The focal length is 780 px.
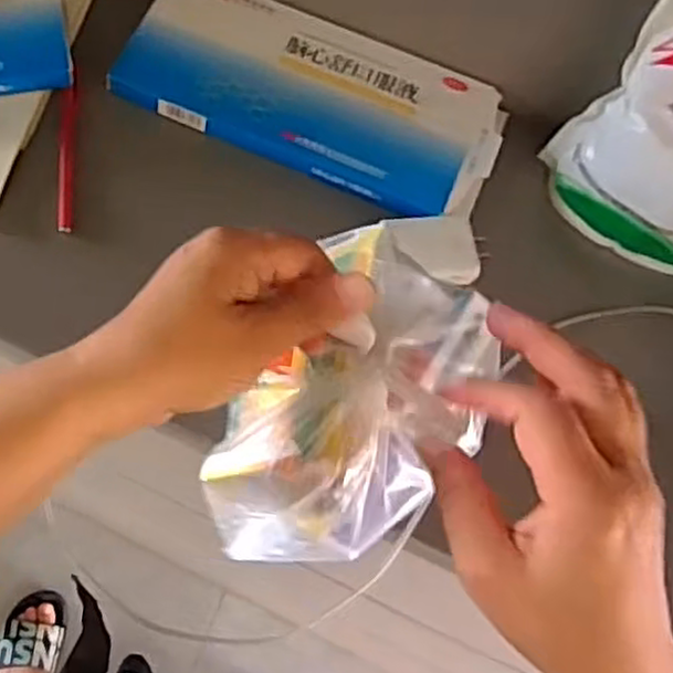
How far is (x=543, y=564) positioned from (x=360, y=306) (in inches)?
4.54

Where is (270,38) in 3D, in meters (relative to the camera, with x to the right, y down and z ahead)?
(-0.052, -0.221, 0.576)

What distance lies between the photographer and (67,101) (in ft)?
1.759

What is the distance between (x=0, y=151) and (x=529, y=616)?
1.406ft

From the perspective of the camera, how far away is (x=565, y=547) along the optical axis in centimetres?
30.5

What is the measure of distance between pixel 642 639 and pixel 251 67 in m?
0.426

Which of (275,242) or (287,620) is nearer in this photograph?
(275,242)

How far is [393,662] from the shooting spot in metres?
1.307

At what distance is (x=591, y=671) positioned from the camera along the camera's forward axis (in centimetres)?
31.5

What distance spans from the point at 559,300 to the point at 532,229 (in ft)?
0.188

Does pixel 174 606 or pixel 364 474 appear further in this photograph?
pixel 174 606

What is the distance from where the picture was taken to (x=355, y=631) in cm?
131.7

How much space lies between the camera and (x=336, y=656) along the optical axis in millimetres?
1315

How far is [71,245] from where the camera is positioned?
0.507 m

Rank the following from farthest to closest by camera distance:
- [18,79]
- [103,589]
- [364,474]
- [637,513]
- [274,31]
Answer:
1. [103,589]
2. [274,31]
3. [18,79]
4. [364,474]
5. [637,513]

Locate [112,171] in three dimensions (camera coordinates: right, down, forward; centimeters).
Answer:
(-16.2, -11.9, 53.5)

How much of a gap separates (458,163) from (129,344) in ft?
1.135

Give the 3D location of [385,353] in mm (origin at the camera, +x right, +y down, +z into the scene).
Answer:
(18, 7, 367)

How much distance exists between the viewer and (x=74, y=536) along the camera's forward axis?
1.226 m

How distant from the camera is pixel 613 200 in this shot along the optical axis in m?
0.571

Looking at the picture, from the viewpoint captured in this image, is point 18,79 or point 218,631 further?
point 218,631

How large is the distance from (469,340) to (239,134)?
248 mm

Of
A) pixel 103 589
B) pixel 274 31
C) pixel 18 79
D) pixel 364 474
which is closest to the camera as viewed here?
pixel 364 474
